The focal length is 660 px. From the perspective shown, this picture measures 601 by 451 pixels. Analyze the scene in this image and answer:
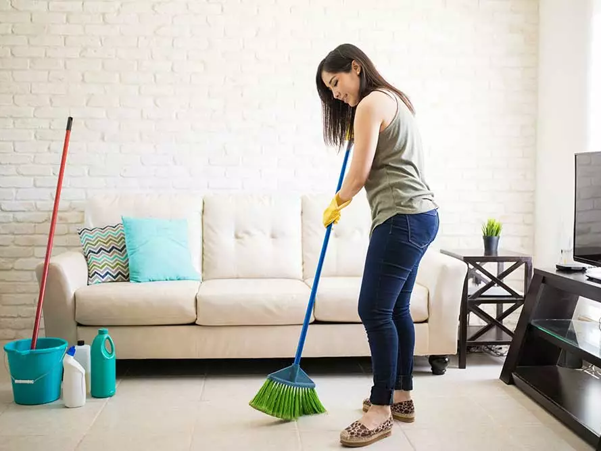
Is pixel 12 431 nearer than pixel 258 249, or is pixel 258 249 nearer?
pixel 12 431

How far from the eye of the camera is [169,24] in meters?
3.92

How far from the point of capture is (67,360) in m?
2.78

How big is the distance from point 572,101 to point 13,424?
3.22 meters

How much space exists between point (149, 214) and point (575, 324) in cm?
224

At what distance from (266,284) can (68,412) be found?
3.66 feet

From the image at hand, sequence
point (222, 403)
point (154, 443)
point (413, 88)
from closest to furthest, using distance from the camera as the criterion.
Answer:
point (154, 443)
point (222, 403)
point (413, 88)

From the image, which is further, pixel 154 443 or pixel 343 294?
pixel 343 294

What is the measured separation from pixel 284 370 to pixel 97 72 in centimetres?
229

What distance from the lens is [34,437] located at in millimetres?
2427

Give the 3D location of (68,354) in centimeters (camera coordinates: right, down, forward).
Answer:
(-100, 56, 284)

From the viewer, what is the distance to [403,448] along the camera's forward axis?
7.73ft

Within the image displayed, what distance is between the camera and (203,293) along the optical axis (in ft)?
10.3

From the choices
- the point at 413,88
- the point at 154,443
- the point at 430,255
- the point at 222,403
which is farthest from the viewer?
the point at 413,88

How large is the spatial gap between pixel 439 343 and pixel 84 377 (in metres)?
1.63

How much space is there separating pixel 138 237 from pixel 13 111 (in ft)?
3.89

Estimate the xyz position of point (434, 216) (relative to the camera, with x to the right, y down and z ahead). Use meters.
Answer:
(0.48, -0.03, 2.40)

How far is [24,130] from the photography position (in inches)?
153

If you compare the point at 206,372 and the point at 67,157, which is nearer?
the point at 206,372

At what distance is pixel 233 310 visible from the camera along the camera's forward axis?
3.12 m

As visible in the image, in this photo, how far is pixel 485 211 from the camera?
4131 millimetres

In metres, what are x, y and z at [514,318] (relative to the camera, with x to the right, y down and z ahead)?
(1.36, 0.59, 4.22)

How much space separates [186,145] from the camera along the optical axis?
13.0ft
